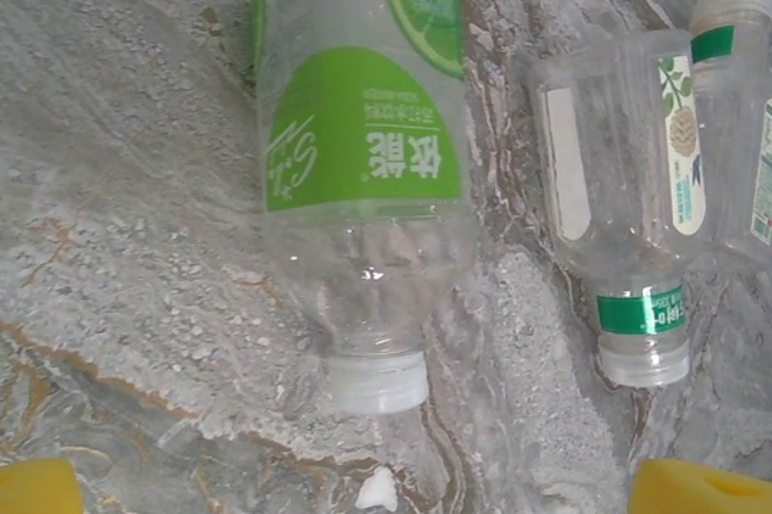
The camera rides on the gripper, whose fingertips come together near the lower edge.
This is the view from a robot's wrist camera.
> Looking down the gripper's axis, how far ahead of the tips is the white-labelled bottle seen at (738,92) (millimeters)? Roughly is fine. Leave out the unit.
249
> How far are the tips of the gripper jaws from the small white scrap seen at (378,490) (millimeters)? Roughly is fine. Leave out the unit.
144
> Distance from the end of the fingers to the green-and-white label seen at (656,313), please. (Unit: millimeters) Roughly is fine. Leave out the unit.
222
> Sideways adjustment for the white-labelled bottle seen at (738,92) (millimeters)? Roughly is fine.
right 208
